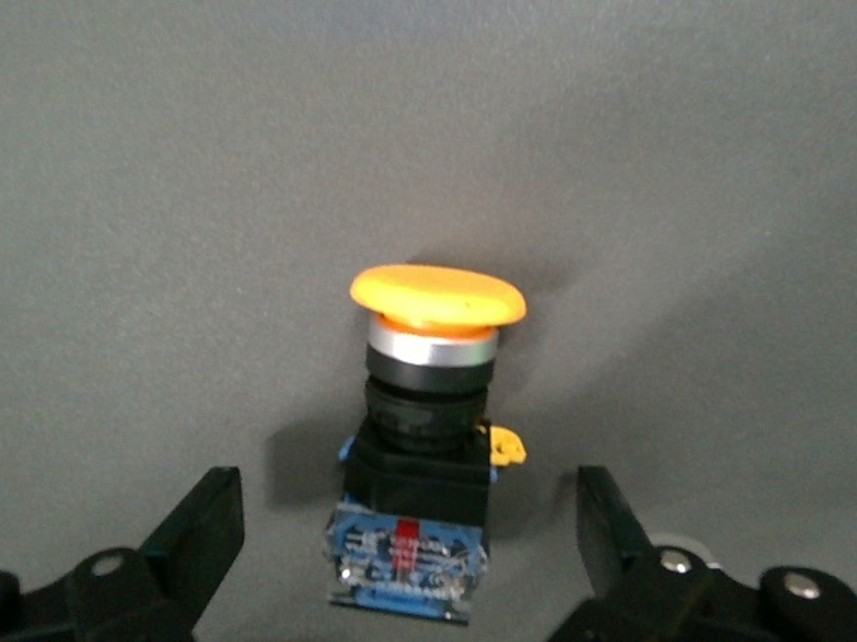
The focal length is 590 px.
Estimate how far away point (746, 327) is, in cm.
14.9
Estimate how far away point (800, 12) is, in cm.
14.1
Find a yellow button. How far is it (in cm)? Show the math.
Position in the image: (430, 299)
Edges: (351, 293), (524, 306)
Size in pixels = √((524 - 351)² + (306 - 293)²) = 173 px
Physical size ≈ 3.9 cm
Depth = focal length · physical size / size in pixels = 590 · 3.9 / 173 = 13.3 cm
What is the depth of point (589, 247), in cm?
14.9
